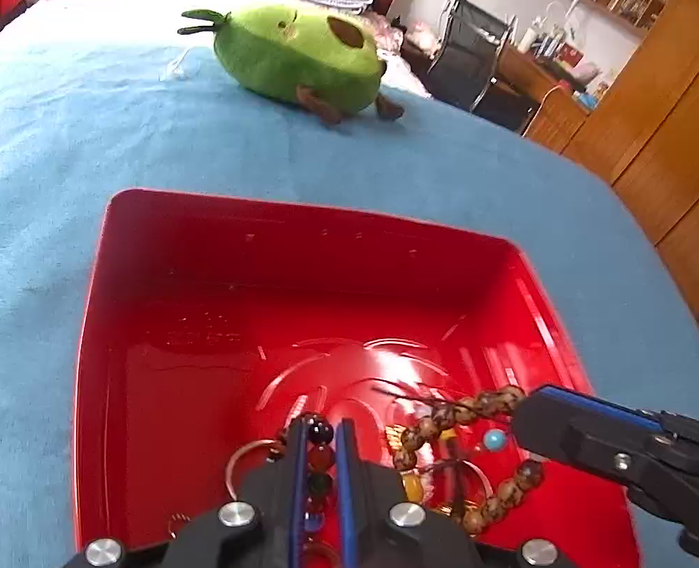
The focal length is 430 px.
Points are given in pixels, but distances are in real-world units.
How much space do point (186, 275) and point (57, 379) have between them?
0.093 m

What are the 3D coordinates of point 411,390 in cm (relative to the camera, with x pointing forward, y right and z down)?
(25.4, 3.8, 6.4)

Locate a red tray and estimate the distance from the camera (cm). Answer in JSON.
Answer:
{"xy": [178, 262], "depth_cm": 22.1}

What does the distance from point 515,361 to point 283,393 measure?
15.8cm

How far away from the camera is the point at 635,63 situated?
60.43 inches

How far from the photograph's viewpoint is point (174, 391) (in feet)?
0.647

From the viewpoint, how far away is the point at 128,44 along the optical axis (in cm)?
42.2

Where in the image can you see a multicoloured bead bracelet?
(319,462)

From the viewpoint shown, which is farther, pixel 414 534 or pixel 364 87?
pixel 364 87

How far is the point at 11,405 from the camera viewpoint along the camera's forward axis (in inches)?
6.03

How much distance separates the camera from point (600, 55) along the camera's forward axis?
2.320 m

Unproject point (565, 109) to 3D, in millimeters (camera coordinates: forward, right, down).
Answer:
(1972, 1167, -966)

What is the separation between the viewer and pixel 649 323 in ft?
1.542

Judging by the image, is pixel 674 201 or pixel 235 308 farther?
pixel 674 201

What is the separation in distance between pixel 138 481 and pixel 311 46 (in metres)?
0.393

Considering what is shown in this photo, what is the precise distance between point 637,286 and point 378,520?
23.97 inches

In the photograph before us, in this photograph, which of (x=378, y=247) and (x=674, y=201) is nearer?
(x=378, y=247)

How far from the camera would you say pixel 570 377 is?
230mm

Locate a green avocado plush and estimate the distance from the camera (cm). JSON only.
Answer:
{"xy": [297, 55], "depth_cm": 37.5}

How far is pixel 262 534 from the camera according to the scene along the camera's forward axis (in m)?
0.072
